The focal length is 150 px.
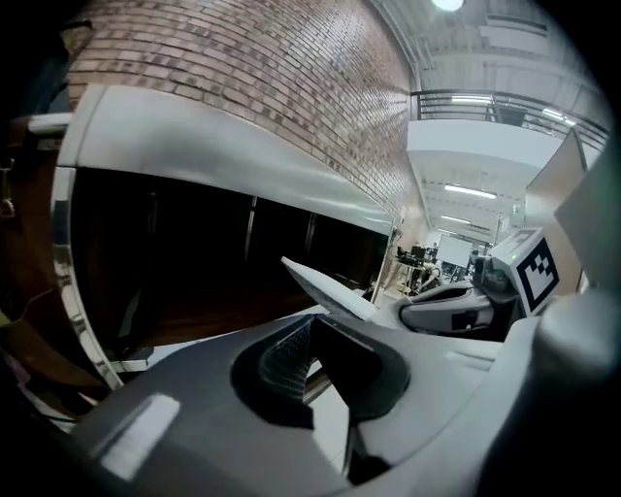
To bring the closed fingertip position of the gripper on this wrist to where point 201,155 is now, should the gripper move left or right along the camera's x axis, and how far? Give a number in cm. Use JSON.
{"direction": "left", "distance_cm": 11.1}

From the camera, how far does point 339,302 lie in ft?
0.560

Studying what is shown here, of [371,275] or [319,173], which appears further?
[371,275]

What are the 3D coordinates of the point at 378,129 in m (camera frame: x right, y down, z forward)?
(0.719, -1.227, 1.223)

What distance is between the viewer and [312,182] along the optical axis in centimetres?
20.8

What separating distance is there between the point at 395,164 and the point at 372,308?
2.234m

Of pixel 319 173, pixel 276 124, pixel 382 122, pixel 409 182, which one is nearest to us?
pixel 319 173

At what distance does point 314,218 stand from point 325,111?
725 mm

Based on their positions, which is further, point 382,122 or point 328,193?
point 382,122

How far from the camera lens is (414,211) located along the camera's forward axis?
128.85 inches

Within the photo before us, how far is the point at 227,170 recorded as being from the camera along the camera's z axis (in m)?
0.128

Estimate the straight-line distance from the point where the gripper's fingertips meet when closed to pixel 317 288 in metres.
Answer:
0.073

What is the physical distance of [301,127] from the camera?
0.684 metres

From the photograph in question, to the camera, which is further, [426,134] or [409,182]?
[409,182]

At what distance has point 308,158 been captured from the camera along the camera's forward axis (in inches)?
7.46

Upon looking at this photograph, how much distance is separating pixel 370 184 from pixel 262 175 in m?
1.437

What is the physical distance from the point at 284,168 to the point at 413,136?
300.4 centimetres

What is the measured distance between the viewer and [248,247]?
608 millimetres

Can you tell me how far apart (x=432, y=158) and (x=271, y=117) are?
9.223ft

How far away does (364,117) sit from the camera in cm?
101.7

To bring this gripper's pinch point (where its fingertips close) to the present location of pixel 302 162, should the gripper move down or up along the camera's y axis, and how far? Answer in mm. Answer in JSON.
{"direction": "up", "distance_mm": 168}

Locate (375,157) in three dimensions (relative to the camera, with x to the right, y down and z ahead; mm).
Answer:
(647, -888, 1278)

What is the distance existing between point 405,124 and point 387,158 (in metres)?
1.146

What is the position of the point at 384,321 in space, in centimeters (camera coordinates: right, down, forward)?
(8.6, 8.9, 15.0)

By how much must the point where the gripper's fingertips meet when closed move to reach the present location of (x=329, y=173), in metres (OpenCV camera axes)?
(0.023, -0.173, 0.115)

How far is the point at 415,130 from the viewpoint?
1795mm

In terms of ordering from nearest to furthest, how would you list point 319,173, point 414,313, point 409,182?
point 414,313
point 319,173
point 409,182
